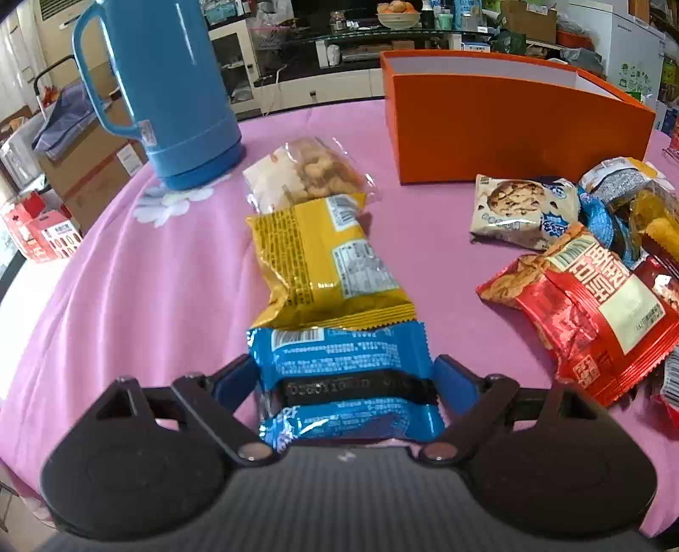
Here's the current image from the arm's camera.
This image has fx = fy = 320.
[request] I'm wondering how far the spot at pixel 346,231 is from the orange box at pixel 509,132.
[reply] 17.0 cm.
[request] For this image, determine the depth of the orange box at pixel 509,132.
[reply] 22.0 cm.
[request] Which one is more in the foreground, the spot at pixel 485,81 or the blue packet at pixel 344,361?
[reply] The blue packet at pixel 344,361.
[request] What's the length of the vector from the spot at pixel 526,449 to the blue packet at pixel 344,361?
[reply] 9.0 cm.
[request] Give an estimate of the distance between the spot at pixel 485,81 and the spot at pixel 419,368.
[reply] 21.1 cm.
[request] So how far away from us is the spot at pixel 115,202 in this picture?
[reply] 38.0 cm.
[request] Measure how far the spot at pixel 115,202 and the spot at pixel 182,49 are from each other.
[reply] 26.3 cm.
